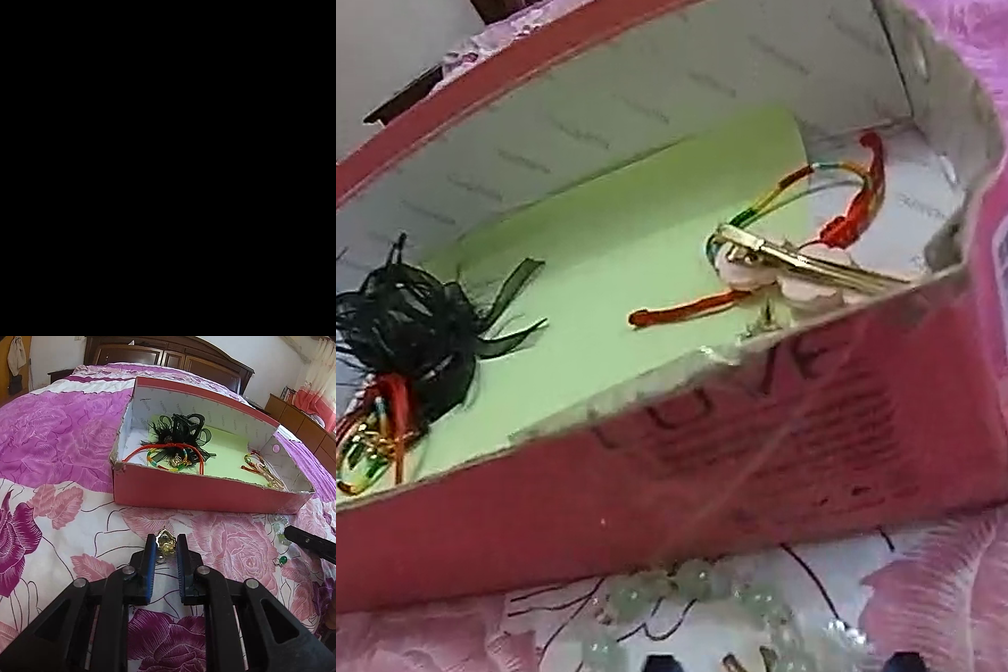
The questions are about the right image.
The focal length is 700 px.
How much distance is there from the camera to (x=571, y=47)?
0.739 ft

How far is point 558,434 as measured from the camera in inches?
4.35

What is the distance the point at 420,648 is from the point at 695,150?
185 mm

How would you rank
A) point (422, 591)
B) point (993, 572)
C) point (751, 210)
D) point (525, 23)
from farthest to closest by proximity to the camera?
point (525, 23)
point (751, 210)
point (422, 591)
point (993, 572)

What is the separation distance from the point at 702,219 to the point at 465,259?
0.374ft

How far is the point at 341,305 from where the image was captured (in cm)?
24.4

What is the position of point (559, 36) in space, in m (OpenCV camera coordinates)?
(-0.040, -0.104, 0.222)

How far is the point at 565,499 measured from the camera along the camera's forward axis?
0.12 metres

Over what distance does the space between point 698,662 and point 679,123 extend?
0.19m

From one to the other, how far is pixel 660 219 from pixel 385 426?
0.397ft

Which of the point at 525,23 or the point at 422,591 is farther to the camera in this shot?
the point at 525,23

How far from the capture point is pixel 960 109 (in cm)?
15.2

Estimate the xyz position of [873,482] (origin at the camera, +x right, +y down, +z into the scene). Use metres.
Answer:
(0.034, 0.025, 0.113)

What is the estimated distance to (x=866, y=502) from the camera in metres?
0.12

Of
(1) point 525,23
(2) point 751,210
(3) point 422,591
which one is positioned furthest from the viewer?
(1) point 525,23

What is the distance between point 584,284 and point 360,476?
0.357 ft

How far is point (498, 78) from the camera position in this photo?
237 mm

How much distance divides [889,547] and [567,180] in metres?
0.20

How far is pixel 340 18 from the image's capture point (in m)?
1.95

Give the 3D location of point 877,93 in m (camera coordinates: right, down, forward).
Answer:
(0.065, -0.085, 0.222)

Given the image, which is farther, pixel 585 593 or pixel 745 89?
pixel 745 89

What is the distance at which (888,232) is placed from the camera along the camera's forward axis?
0.603 feet

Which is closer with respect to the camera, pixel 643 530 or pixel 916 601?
pixel 916 601
